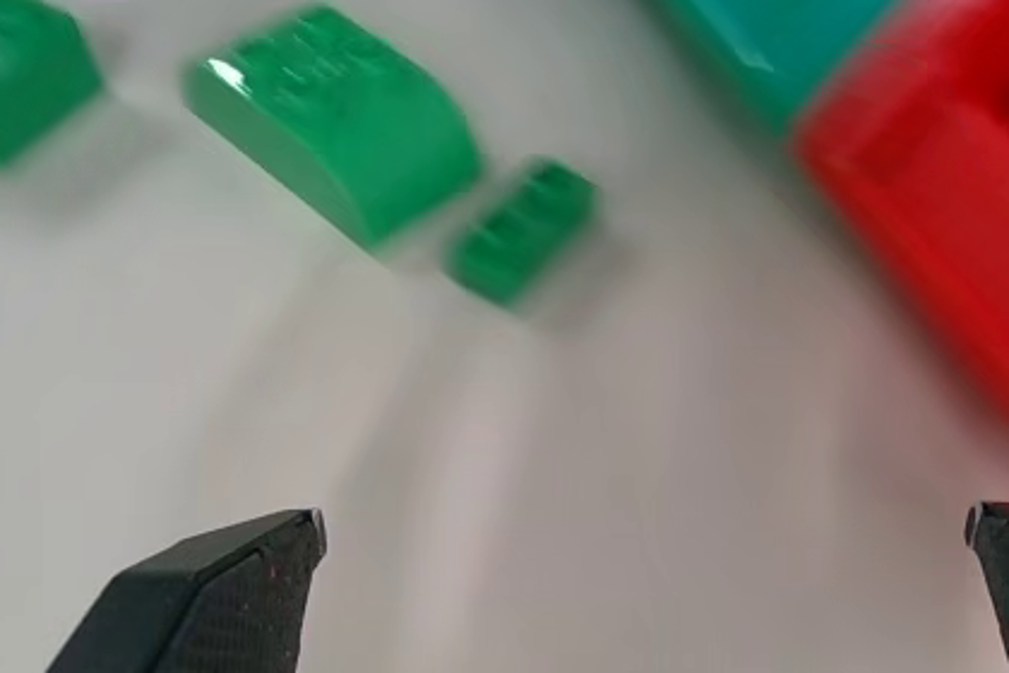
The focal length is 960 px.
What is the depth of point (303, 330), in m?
0.18
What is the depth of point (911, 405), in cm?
17.5
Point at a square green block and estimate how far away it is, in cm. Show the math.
Pixel: (500, 258)
Edge pixels: (497, 204), (553, 260)
Apparent span = sqrt((553 - 497)^2 + (260 - 204)^2) = 79 px
Real span ≈ 1.7 cm
Depth = focal length * real span / apparent span = 960 * 1.7 / 79 = 20.7 cm
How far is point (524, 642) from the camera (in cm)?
15.1
